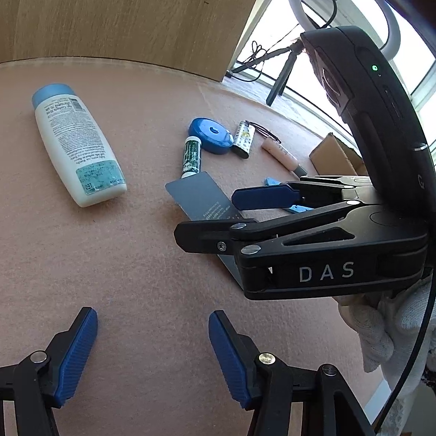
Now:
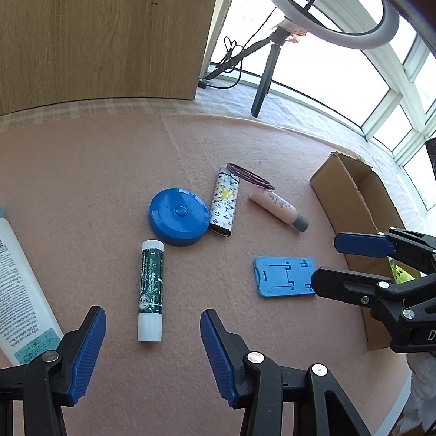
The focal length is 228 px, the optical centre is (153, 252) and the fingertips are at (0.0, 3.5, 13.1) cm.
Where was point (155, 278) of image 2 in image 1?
[196, 155]
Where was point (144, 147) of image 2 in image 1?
[184, 96]
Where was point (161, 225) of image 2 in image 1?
[200, 133]
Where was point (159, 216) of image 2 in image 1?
[198, 128]
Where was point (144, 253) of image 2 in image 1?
[187, 143]
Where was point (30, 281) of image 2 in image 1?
[101, 132]
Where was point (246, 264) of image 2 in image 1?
[260, 180]
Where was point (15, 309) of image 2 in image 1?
[87, 140]
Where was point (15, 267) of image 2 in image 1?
[91, 120]
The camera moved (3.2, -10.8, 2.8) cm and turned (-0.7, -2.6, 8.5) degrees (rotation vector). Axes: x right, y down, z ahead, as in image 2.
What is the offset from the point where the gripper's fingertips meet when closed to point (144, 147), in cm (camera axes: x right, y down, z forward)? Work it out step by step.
In image 1: (184, 96)
Lens distortion: too large to triangulate
Depth by eye: about 22.5 cm
Right of the camera: about -0.9 cm
Down from the camera: about -11.2 cm
Offset = (right, down, depth) - fingertips = (-0.9, -11.2, 22.5) - (0.0, 3.5, 13.1) = (-0.9, -14.7, 9.4) cm
If I closed now, would that point be between the fingertips? no
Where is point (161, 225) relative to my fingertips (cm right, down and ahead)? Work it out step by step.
In image 1: (200, 133)
Lens distortion: too large to triangulate
Depth by eye: about 17.2 cm
Right of the camera = (x - centre x) * depth / focal length = (161 - 153) * 17.2 / 228 = 0.6 cm
Down from the camera = (y - centre y) * depth / focal length = (225 - 252) * 17.2 / 228 = -2.0 cm
Offset = (right, down, depth) - fingertips = (0.6, -2.0, 17.2) - (0.0, 3.5, 13.1) = (0.6, -5.5, 4.1) cm
If I closed now, would that point be between the fingertips? no
